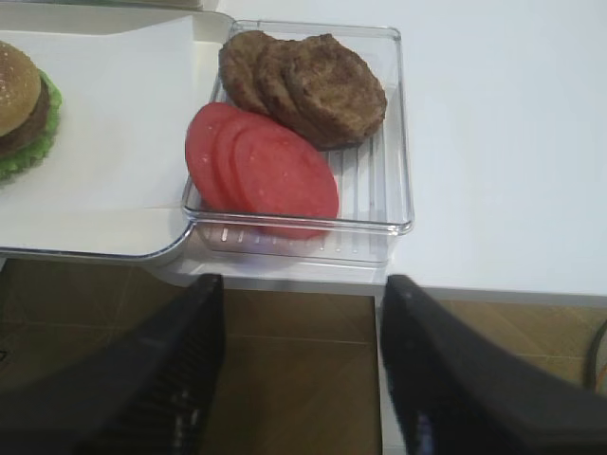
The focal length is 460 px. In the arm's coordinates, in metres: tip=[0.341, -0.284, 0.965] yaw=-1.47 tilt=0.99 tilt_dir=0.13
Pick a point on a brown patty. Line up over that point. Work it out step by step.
Brown patty: at (22, 136)
Where the gripper would land: (315, 422)
Offset right in the image ≈ -0.195 m
Offset up in the image ≈ 0.172 m
Image right, in the arm's axes = (cos(yaw), sin(yaw)) = (cos(-1.47), sin(-1.47)) = (0.101, -0.995)
Image up, in the arm's axes = (-sin(yaw), cos(yaw)) = (0.995, 0.101)
Move = offset right × image right + offset up × image up = -0.195 × (0.101, -0.995) + 0.172 × (0.995, 0.101) = (0.151, 0.211) m
New position = tip + move = (0.341, -0.284) + (0.151, 0.211) = (0.492, -0.073) m
Length of the move = √(0.151² + 0.211²) = 0.259 m
Already lined up (within 0.02 m)? 0.259 ≥ 0.02, so no
